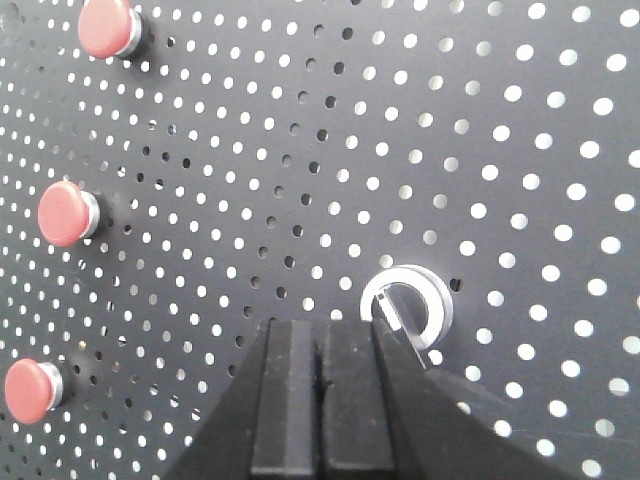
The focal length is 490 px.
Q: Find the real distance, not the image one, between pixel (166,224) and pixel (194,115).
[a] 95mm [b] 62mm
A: b
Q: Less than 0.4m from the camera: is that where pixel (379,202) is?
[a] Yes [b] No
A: a
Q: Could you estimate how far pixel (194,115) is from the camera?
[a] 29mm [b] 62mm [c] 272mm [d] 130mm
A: c
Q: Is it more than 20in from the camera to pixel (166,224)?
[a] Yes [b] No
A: b
